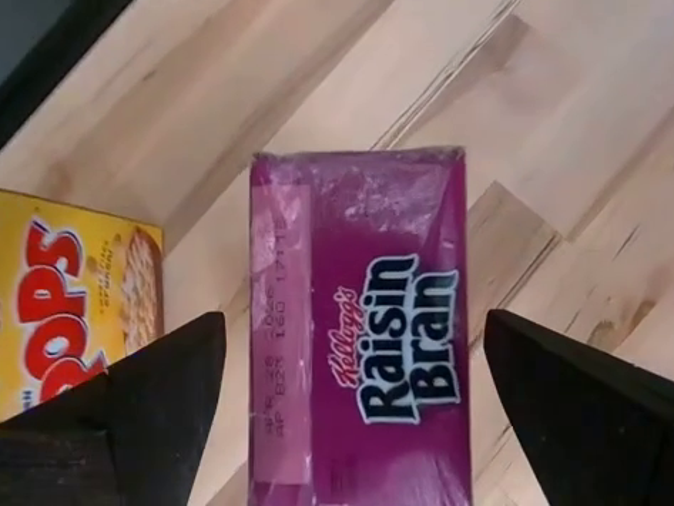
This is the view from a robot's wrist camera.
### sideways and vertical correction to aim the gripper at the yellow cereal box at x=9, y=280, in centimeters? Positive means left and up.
(9.0, 0.7)

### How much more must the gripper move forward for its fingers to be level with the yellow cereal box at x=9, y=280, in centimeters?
1.2

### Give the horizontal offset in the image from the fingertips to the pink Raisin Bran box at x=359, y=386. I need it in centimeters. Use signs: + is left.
0.3

